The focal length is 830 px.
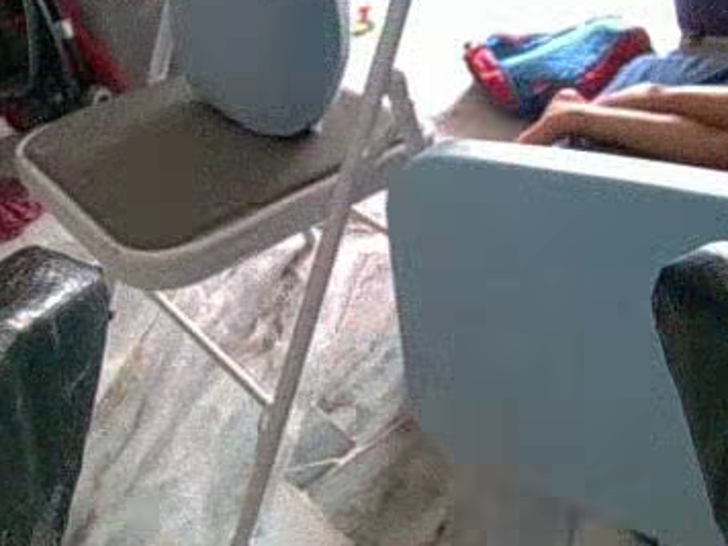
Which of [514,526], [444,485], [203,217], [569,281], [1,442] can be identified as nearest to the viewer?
[1,442]

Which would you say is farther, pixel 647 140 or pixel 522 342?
pixel 647 140

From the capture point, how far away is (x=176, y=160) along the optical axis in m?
0.87

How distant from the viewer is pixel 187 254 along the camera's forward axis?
758 mm

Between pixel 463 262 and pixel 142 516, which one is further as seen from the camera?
pixel 142 516

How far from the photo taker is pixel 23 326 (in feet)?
0.25

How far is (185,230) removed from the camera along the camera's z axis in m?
0.77

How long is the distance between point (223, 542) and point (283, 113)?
19.51 inches

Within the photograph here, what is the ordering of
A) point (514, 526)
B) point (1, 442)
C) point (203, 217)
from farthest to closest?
point (203, 217) → point (514, 526) → point (1, 442)

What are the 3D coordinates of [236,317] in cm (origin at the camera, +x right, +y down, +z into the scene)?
(-19.2, 6.7, 124.2)

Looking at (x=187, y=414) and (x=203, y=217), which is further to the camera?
(x=187, y=414)

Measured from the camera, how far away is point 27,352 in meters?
0.08

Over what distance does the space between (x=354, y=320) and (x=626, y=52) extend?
750 millimetres

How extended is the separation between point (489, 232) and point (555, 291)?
41 mm

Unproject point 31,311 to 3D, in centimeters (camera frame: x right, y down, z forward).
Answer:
(-3.3, 0.4, 8.0)

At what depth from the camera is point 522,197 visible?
1.260ft

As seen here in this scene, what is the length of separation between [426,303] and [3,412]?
37.4cm

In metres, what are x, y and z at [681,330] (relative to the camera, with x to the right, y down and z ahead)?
(0.037, 0.007, 0.100)

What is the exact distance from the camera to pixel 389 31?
764mm

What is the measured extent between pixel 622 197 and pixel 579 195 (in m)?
0.02

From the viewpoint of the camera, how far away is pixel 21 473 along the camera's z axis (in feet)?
0.24

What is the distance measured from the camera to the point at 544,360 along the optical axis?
413 millimetres
